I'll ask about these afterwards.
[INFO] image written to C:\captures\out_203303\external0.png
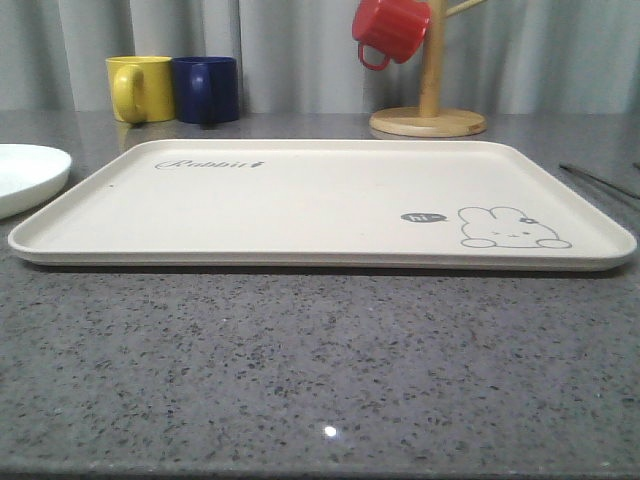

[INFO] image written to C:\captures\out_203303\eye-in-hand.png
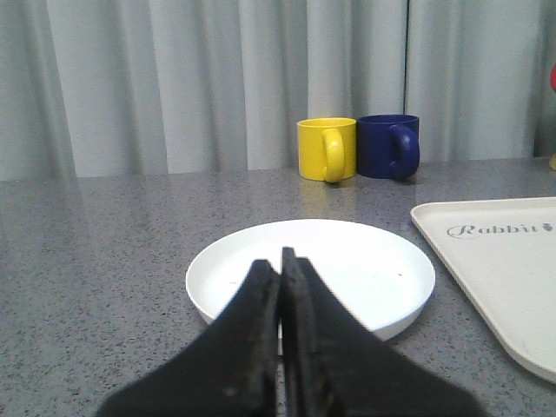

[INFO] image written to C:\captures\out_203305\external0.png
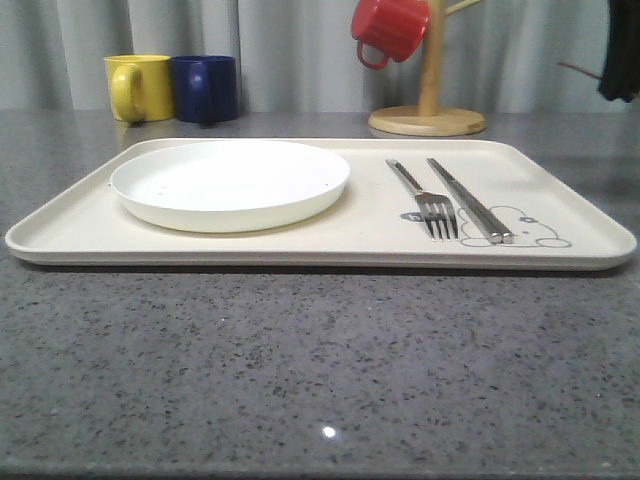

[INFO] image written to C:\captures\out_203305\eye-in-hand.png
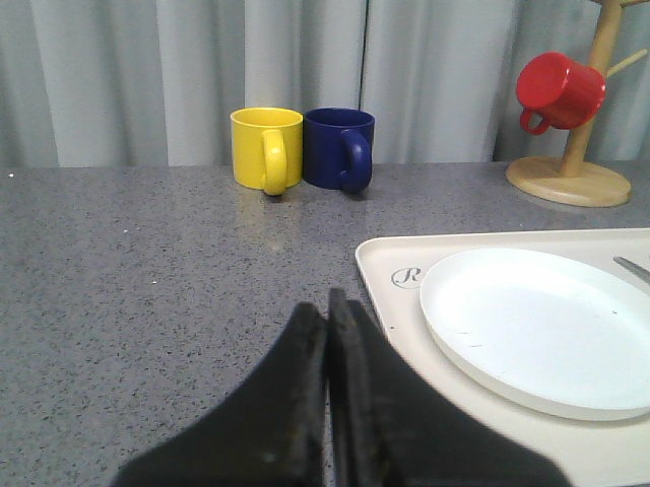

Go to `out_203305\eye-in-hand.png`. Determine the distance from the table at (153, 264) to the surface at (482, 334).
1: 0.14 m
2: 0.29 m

2

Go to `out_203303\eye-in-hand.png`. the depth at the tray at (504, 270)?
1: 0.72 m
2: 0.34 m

2

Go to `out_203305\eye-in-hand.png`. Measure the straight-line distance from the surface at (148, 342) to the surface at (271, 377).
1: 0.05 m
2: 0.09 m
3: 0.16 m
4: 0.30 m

4

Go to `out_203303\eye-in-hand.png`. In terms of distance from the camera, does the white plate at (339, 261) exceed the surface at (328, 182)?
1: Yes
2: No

2

